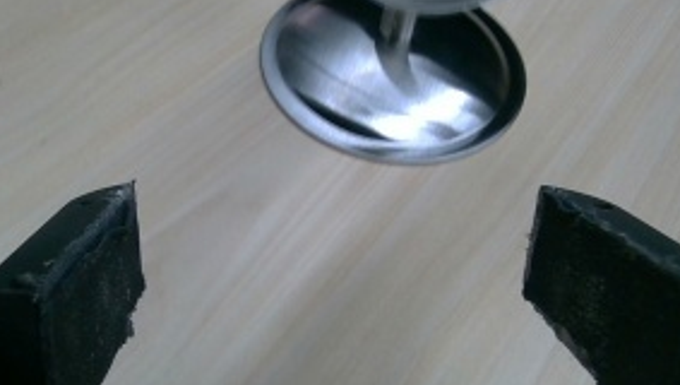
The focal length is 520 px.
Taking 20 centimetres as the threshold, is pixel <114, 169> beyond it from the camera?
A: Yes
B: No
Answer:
A
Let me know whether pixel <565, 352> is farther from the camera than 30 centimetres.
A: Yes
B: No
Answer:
B
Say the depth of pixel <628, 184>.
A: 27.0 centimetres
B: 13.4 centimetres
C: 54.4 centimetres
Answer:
A
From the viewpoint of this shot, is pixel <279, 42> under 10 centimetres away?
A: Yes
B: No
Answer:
B
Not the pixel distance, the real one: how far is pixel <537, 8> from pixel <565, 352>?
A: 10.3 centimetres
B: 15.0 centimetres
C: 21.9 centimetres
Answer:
C
